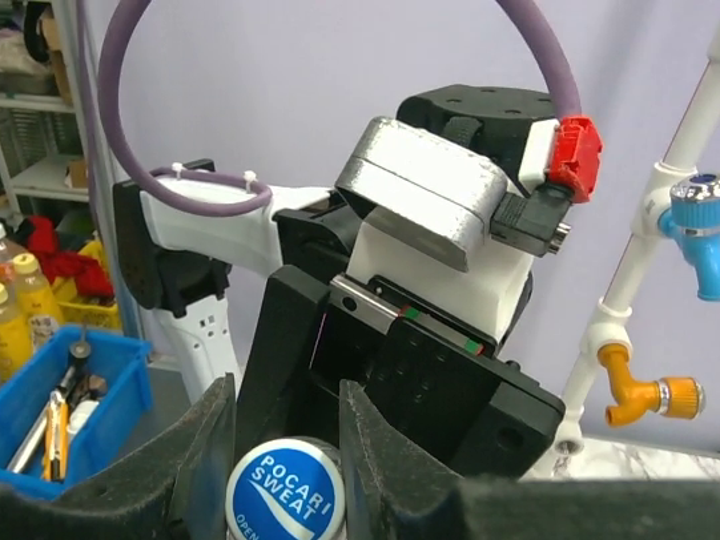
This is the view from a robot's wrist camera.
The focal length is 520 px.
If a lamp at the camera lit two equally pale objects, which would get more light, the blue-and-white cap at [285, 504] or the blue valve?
The blue-and-white cap
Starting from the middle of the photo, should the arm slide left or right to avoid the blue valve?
Left
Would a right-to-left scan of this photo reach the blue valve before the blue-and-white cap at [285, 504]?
Yes
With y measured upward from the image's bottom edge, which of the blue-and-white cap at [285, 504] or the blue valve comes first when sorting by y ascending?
The blue-and-white cap
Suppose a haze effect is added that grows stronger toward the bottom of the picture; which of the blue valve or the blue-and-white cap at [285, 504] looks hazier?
The blue-and-white cap
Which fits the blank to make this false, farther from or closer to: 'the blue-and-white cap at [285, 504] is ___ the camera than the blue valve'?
Farther from
